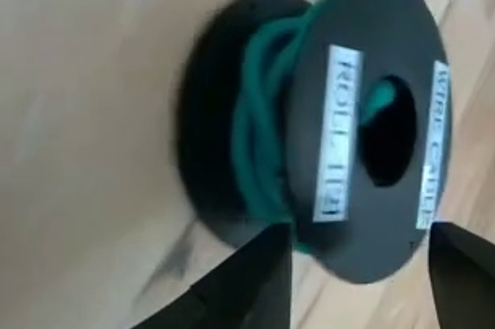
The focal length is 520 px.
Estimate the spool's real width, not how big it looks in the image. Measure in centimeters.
4.7 centimeters
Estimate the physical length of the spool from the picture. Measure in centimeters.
6.8 centimeters
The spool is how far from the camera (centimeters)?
11.0 centimeters
